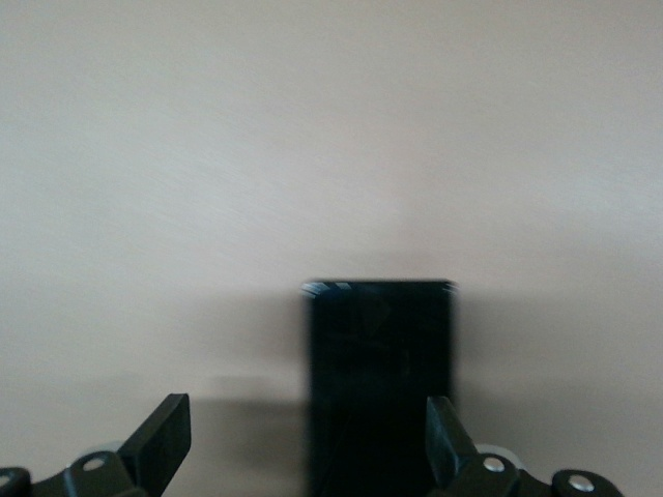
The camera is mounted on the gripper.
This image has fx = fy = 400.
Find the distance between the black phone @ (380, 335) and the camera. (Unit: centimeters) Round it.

17 cm

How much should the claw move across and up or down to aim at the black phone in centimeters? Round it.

right by 3 cm and up by 3 cm

